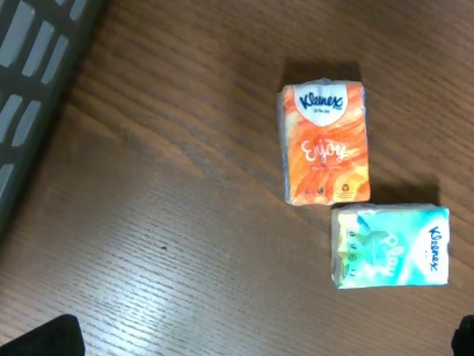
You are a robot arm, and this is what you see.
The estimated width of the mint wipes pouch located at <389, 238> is 51 millimetres.
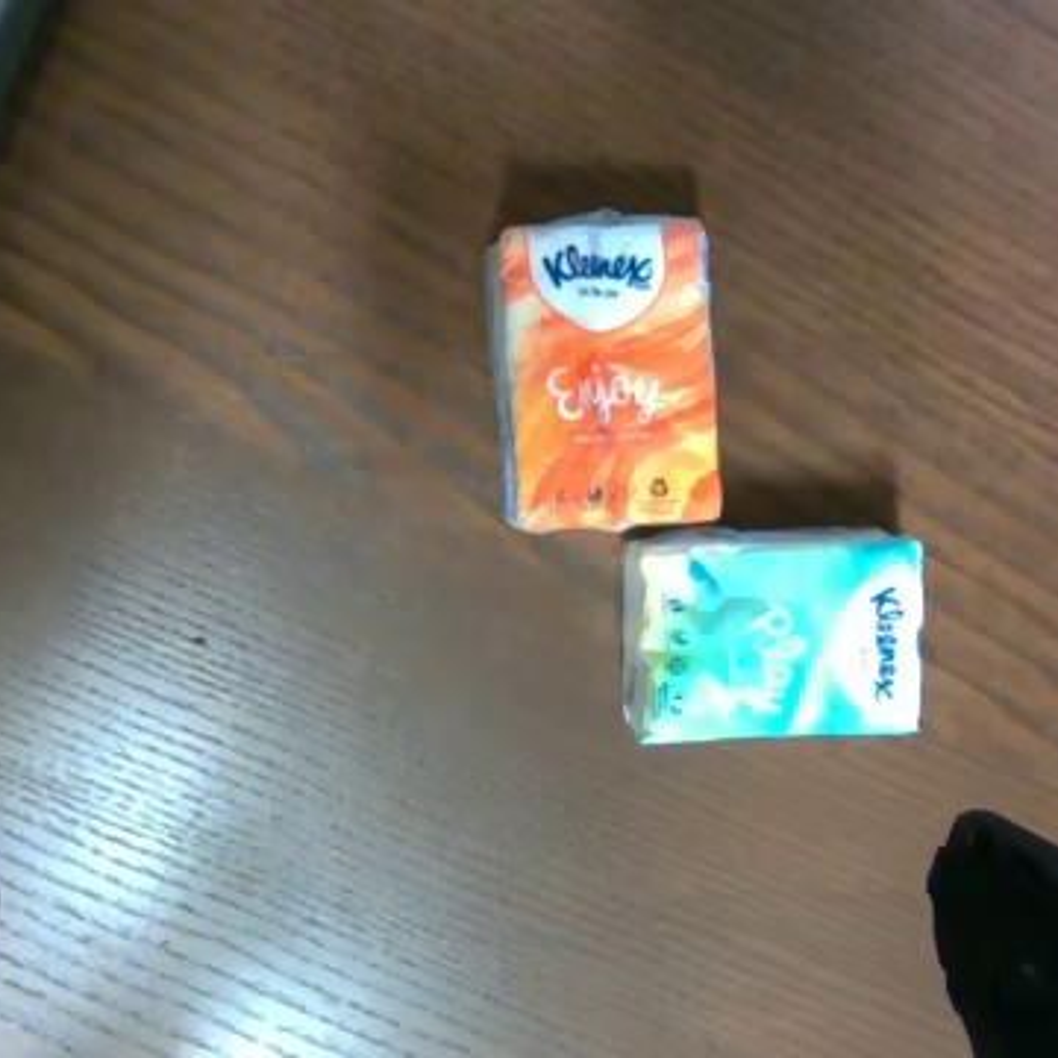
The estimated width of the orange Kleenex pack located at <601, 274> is 54 millimetres.
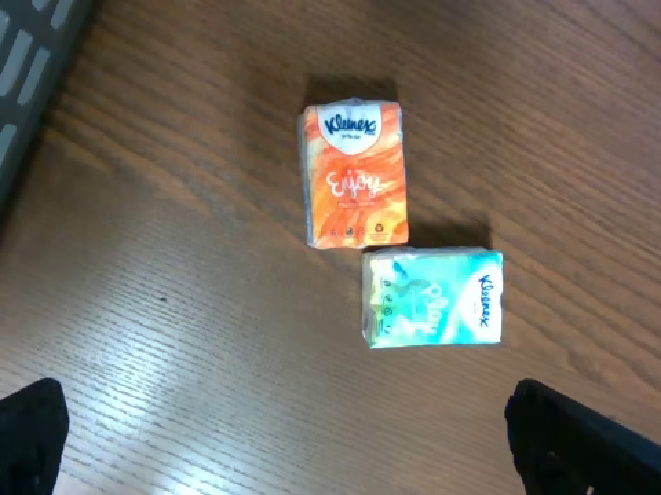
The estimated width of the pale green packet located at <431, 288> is 51 millimetres.
